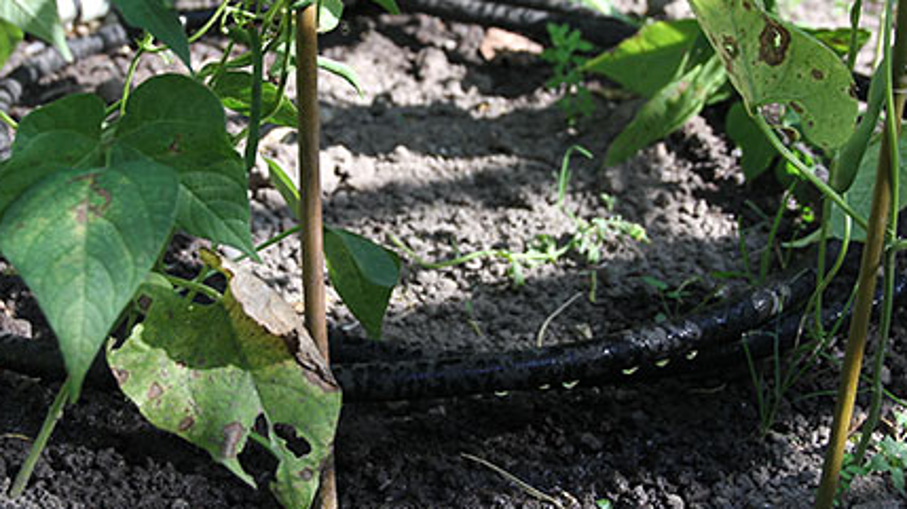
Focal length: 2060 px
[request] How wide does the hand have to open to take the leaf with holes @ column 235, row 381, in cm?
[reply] Probably around 7.1 cm.
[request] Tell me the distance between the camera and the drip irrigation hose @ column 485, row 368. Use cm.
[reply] I'd estimate 110.6 cm.
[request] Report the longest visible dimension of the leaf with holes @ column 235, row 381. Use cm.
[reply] Looks like 10.4 cm.
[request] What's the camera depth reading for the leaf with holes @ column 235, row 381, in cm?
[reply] I'd say 87.9 cm.
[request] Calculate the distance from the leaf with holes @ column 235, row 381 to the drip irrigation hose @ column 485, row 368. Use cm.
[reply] They're about 25.4 cm apart.
